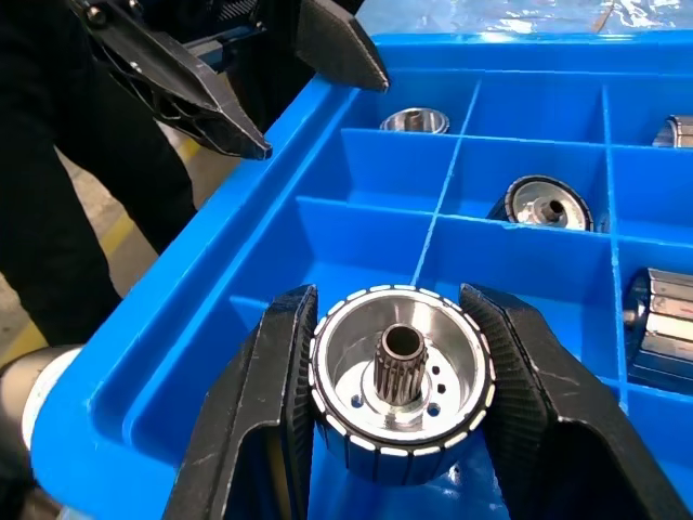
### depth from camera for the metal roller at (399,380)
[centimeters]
That's 7.5 centimeters.

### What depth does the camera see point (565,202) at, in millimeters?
Maybe 155 millimeters.

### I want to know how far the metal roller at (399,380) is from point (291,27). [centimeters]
Approximately 15.6 centimeters.

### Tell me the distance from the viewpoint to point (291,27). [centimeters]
17.3 centimeters, roughly.

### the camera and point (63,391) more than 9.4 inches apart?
no

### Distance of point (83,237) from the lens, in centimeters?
Looks like 68.3 centimeters.

